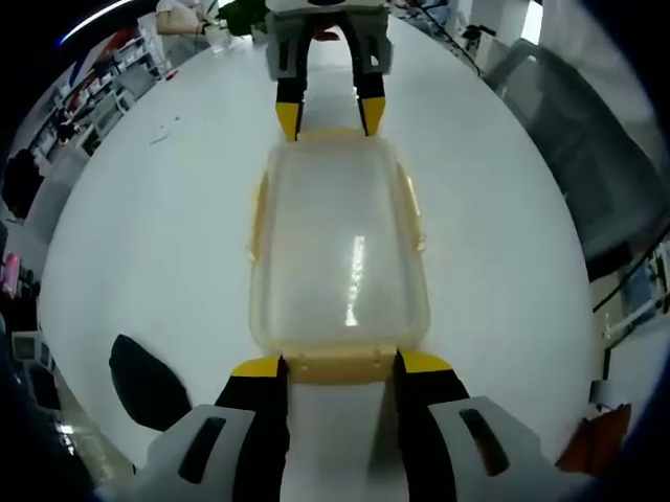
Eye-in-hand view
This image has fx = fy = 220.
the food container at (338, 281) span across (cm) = 12.1
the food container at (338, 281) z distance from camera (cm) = 14.3
